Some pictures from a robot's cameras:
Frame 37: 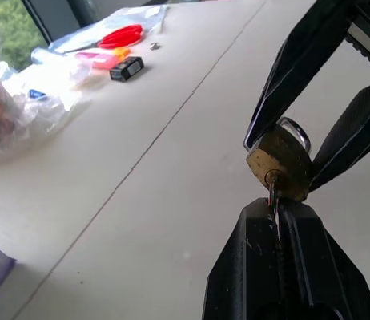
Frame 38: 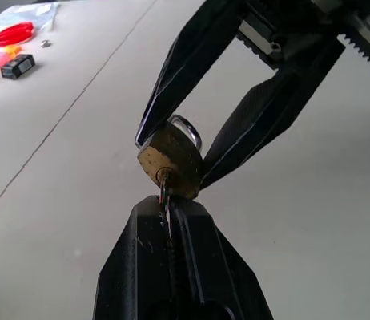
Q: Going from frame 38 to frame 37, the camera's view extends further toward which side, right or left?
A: left
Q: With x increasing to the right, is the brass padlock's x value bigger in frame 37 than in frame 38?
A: yes
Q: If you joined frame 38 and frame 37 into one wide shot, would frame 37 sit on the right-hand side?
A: no
